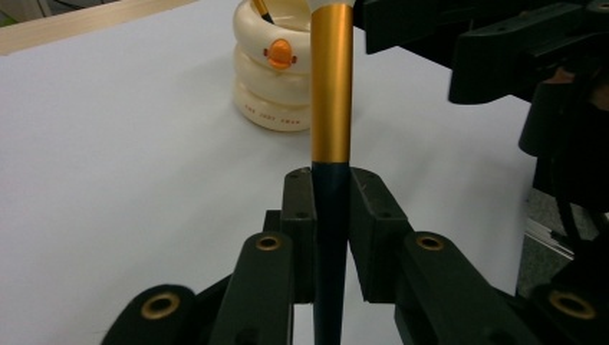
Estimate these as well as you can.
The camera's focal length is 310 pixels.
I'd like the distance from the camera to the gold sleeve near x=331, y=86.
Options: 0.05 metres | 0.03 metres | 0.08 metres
0.08 metres
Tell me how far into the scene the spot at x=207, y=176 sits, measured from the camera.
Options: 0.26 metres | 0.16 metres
0.26 metres
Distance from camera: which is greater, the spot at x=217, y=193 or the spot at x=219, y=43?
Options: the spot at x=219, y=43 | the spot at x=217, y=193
the spot at x=219, y=43
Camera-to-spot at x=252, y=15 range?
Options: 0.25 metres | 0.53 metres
0.25 metres
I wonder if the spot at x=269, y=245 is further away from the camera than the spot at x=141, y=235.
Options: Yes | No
No
